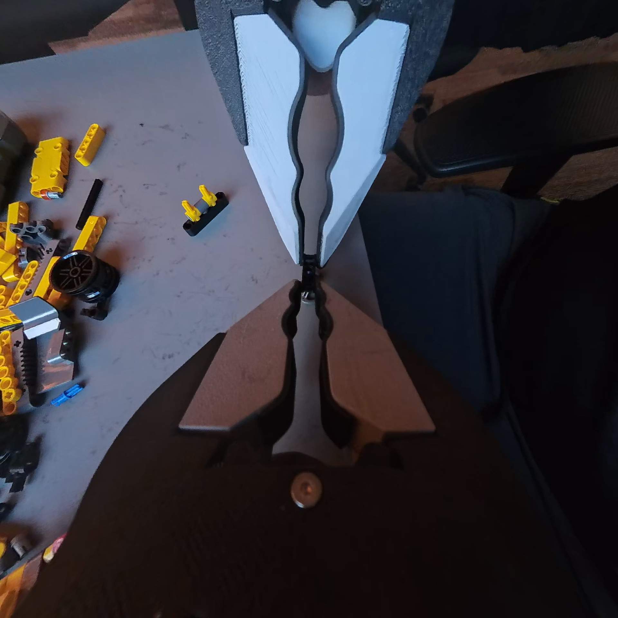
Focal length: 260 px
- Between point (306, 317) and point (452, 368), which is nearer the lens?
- point (306, 317)
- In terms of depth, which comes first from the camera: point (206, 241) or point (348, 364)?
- point (348, 364)
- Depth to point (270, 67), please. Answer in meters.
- about 0.102 m
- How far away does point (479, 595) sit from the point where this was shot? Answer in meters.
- about 0.038 m
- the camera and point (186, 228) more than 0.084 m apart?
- yes
